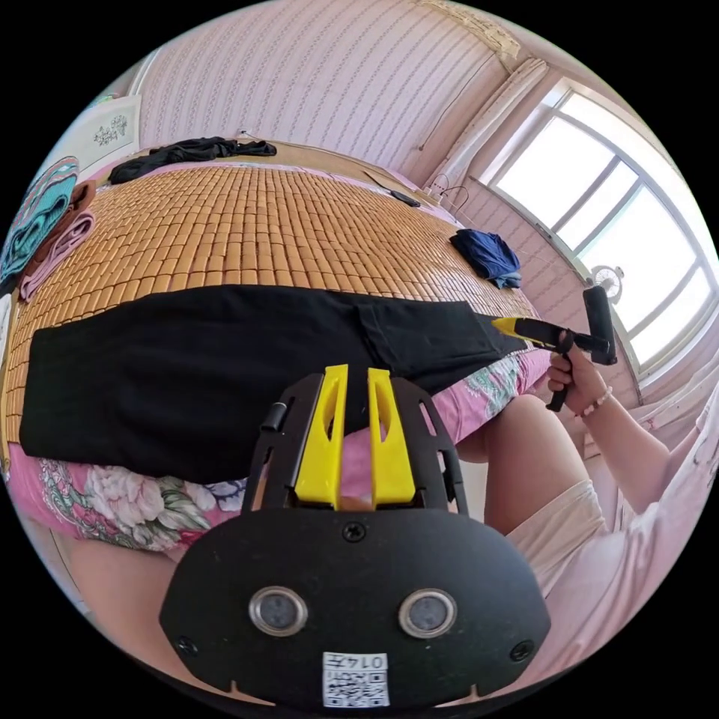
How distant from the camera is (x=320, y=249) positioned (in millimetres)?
391

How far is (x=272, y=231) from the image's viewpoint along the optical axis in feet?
1.189

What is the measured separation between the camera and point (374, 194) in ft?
2.547

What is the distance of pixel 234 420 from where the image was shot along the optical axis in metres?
0.180

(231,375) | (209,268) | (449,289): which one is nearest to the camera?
(231,375)

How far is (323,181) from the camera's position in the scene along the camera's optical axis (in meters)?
0.643

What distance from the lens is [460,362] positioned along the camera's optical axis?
14.27 inches

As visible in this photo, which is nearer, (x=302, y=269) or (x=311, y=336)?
(x=311, y=336)

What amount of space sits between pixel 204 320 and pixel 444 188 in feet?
8.213

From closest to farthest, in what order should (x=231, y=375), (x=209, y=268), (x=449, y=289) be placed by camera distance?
1. (x=231, y=375)
2. (x=209, y=268)
3. (x=449, y=289)

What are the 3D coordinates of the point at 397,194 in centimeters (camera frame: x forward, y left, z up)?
(91.8, -19.7, 94.3)

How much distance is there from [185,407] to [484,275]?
0.967 meters

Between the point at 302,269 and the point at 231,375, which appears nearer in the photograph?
the point at 231,375

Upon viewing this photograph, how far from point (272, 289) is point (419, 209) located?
111.3 centimetres

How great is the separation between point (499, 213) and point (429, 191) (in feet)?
2.531

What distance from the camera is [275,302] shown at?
26.0 cm

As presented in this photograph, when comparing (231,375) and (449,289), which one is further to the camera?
(449,289)

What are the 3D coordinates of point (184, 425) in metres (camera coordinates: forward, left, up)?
(0.152, 0.166, -0.055)

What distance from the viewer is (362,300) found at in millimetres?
336

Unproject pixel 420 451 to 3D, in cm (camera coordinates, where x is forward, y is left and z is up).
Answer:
(7.4, -2.2, -3.2)

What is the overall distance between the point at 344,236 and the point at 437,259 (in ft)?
1.125

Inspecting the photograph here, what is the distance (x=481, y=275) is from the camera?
2.410ft

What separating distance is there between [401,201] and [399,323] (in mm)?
971
